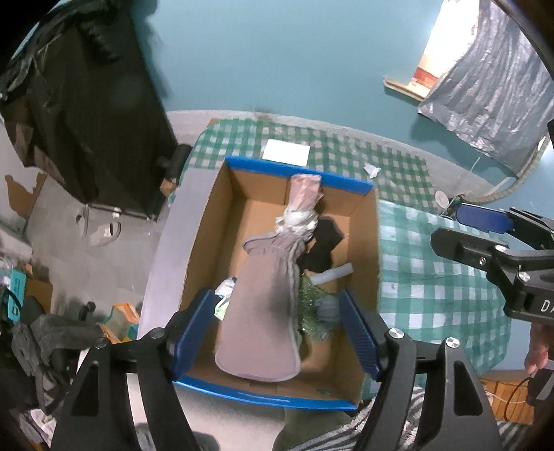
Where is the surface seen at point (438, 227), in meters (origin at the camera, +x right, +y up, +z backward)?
(0.381, 0.015, -0.391)

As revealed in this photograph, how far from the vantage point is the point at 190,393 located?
34.2 centimetres

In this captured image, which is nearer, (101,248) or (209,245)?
(209,245)

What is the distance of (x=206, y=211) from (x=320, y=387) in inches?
11.80

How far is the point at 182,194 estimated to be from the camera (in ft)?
1.26

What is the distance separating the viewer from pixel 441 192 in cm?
98.6

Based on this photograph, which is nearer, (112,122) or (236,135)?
(112,122)

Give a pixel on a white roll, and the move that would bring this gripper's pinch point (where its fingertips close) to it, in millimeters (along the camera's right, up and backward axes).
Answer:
[332,272], offset (89, -26, -188)

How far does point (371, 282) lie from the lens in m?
0.25

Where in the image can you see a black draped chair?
(87,104)

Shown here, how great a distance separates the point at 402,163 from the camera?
2.902 ft

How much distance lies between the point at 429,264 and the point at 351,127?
0.77 m

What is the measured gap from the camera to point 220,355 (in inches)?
9.50

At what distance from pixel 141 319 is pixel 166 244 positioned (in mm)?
145

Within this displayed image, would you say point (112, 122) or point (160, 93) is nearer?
point (112, 122)

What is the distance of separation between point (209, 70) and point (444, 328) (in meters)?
1.16

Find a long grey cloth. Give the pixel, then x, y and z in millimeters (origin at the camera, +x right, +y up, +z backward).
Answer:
(263,305), at (-15, -89, -252)

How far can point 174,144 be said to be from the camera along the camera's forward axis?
1.09 metres

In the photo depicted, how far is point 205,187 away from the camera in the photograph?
1.292ft

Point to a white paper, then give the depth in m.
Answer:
(286, 153), 0.870 m

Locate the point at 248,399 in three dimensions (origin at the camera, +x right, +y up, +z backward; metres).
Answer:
(-0.030, -0.179, -0.177)
